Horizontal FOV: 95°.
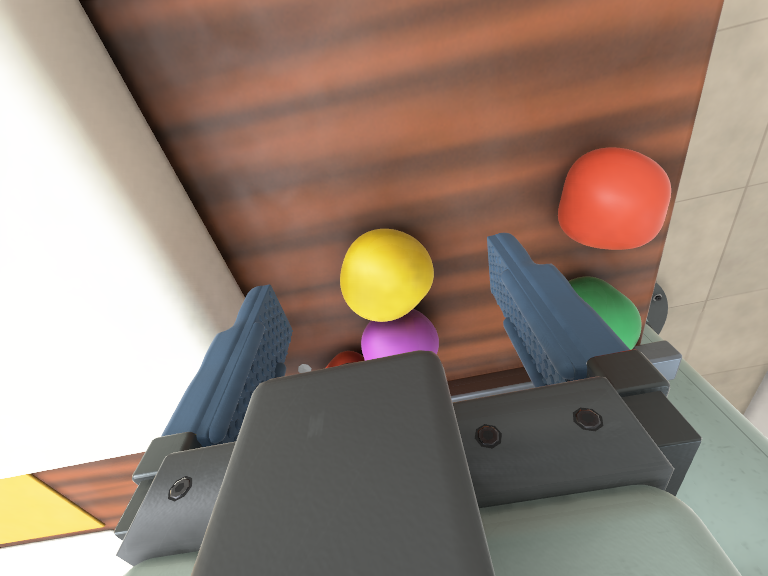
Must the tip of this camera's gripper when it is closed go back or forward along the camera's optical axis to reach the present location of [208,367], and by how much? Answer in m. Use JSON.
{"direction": "back", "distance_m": 0.043}

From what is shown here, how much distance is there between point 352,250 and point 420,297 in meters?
0.042

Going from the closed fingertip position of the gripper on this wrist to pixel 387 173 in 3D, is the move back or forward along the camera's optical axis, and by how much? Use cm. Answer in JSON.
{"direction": "forward", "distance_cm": 2.3}

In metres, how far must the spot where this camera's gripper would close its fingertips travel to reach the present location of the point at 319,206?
0.063

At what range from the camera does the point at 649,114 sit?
0.563 ft

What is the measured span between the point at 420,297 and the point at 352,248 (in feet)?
0.141

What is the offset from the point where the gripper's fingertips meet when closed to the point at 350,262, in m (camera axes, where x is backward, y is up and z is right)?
(-0.016, 0.012, -0.016)

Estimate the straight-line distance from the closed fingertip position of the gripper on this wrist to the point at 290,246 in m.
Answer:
0.072

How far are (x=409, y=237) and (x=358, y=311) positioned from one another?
0.047 meters

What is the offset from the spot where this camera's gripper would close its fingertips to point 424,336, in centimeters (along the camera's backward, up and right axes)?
(-4.1, -2.8, 2.4)

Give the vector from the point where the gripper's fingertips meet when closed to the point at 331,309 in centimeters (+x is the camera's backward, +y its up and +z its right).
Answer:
(-6.9, -1.5, -3.3)

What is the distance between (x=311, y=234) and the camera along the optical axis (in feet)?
0.650

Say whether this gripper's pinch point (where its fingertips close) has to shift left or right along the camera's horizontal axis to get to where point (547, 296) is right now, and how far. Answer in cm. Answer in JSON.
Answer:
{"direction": "right", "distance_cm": 5.0}

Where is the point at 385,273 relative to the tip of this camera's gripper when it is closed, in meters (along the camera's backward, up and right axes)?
(-0.008, 0.006, 0.001)

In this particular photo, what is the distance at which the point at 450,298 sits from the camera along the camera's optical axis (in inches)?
8.94

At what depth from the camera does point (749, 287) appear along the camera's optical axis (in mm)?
1170

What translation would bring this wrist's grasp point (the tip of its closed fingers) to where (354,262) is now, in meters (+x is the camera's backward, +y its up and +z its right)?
(-0.014, 0.012, -0.014)

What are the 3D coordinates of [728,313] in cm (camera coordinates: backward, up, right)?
(-122.9, -8.9, 120.5)

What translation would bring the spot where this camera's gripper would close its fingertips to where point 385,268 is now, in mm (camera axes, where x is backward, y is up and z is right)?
(-8, 9, 1)

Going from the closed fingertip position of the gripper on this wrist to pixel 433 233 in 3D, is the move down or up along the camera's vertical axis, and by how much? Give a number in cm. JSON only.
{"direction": "up", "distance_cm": 3.1}
